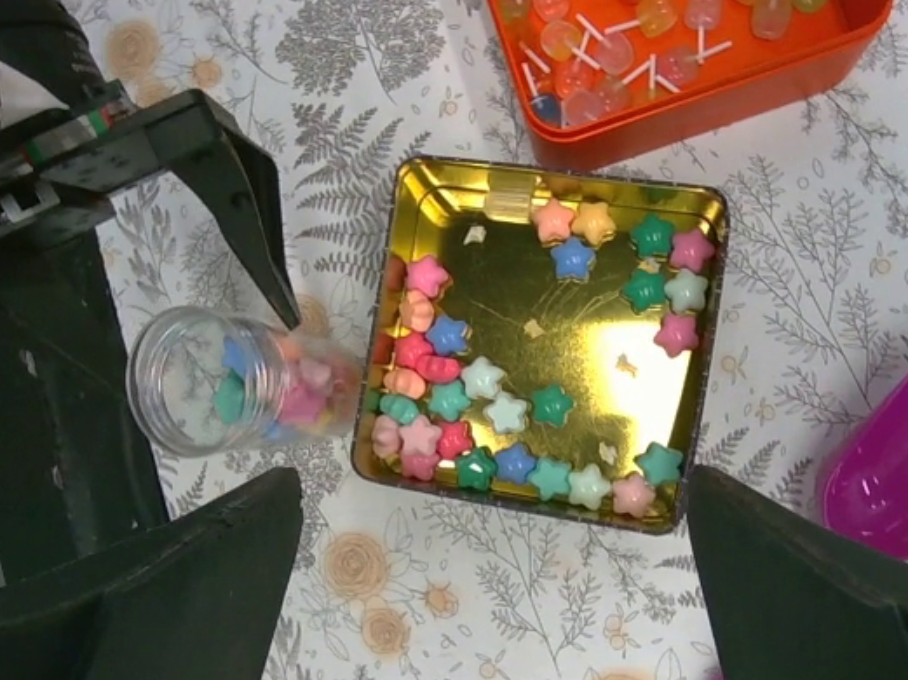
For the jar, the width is 54 mm.
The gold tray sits 378 mm from the camera.
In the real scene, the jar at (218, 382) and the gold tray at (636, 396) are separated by 214 mm, point to point.
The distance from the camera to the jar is 282 mm.
